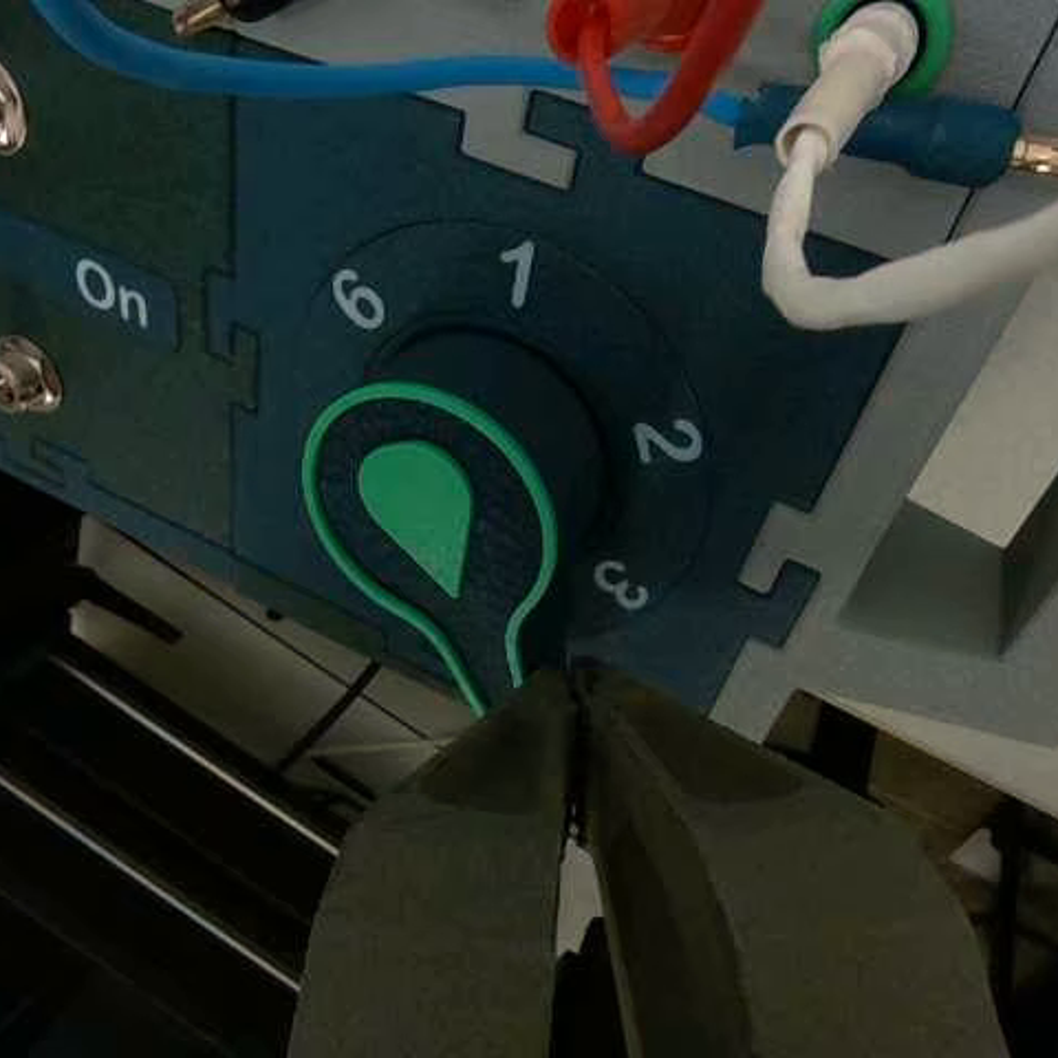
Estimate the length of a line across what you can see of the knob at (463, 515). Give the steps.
Real span ~ 4.5 cm
Endpoints: (374, 601), (580, 402)
Span in the image = sqrt((580 - 374)**2 + (601 - 402)**2) = 286 px
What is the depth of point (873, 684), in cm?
14.4
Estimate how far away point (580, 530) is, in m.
0.141
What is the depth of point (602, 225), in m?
0.123
